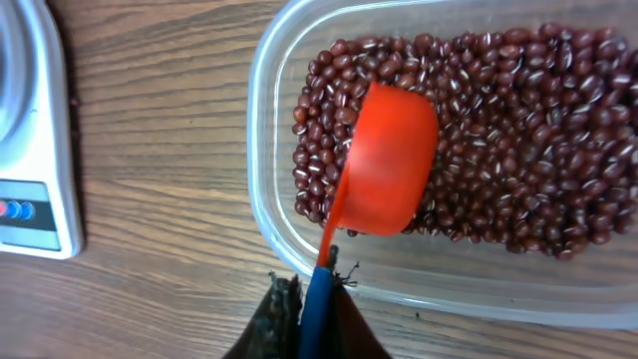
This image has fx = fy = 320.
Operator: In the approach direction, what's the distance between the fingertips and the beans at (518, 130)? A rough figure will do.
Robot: 6 cm
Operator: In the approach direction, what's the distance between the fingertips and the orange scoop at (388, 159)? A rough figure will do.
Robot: 3 cm
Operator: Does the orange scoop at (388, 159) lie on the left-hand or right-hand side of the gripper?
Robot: Right
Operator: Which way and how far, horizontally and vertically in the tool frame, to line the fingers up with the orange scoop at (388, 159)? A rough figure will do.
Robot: 2 cm to the right, then 3 cm up
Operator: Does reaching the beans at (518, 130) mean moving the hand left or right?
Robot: Right
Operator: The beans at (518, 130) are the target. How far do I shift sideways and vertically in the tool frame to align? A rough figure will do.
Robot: 9 cm to the right, then 3 cm up
